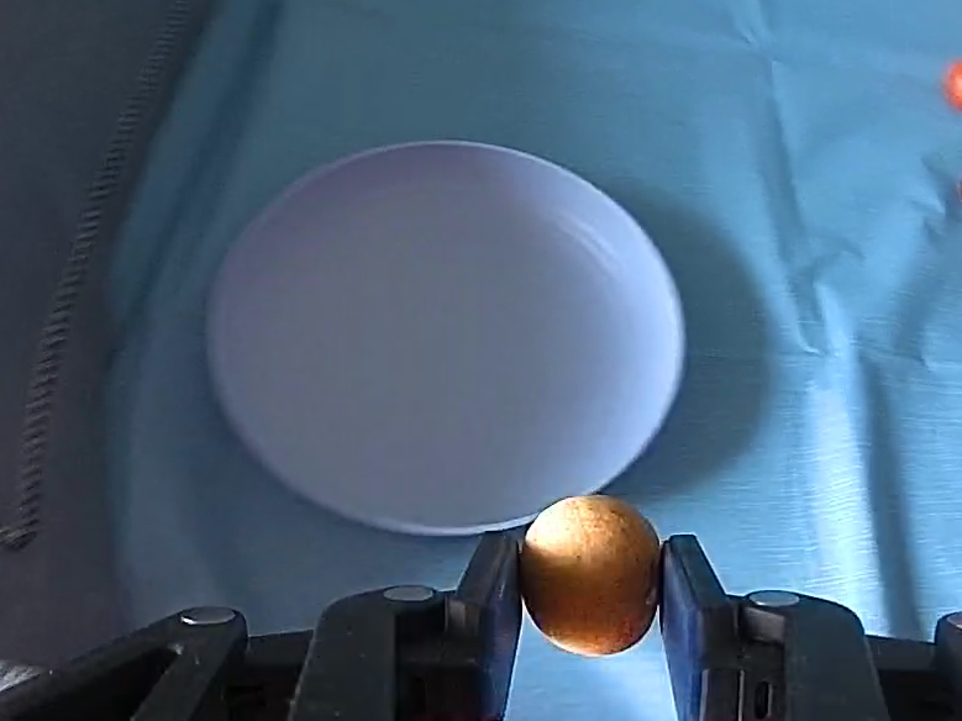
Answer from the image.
**If you stretched a string from the plate @ column 446, row 336 straight to the blue cloth @ column 884, row 431, how long would it be? Use centimetres. A rough figure will do. Format: JSON**
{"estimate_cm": 20}

**Estimate the plate's real width, not how big it looks in the image. Use centimetres. A rough figure will do. Format: JSON**
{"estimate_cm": 20}

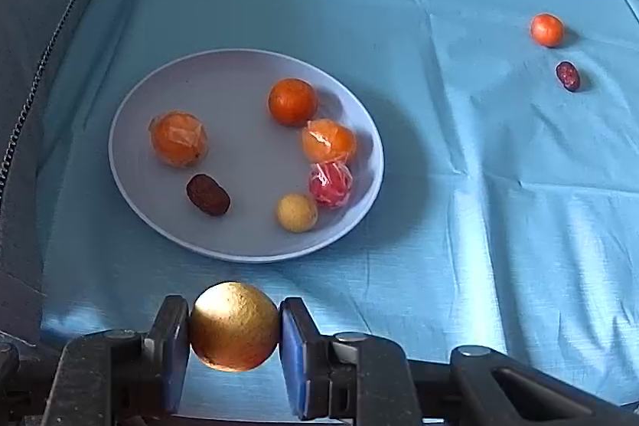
**If you stretched a string from the lilac plate @ column 255, row 156 straight to the golden-brown round fruit @ column 234, row 322, how long would it be? Use centimetres. A rough figure will do. Format: JSON**
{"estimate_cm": 29}

**Estimate the lilac plate's real width, not how big it looks in the image. Use centimetres. A rough figure will do. Format: JSON**
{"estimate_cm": 19}

